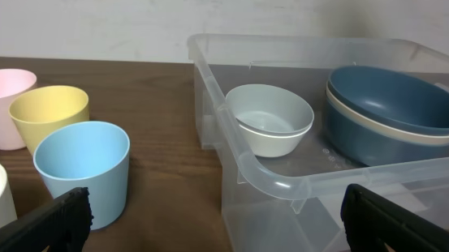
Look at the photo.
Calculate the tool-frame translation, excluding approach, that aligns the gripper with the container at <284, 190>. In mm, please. right by 42 mm; down by 37 mm
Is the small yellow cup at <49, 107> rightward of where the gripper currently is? no
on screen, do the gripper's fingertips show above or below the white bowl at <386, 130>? below
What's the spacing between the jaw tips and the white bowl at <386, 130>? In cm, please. 30.0 cm
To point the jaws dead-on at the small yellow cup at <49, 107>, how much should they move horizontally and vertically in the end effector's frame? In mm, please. left by 193 mm; down by 66 mm
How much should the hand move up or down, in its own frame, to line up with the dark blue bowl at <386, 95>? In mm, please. down by 96 mm
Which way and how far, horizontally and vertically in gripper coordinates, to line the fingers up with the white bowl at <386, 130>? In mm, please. right by 208 mm; down by 90 mm
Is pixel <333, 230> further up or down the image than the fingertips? down
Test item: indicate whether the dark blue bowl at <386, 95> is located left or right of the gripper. right
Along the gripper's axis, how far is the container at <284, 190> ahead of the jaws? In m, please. 0.043 m
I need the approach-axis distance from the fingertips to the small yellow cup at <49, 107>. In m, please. 0.210 m
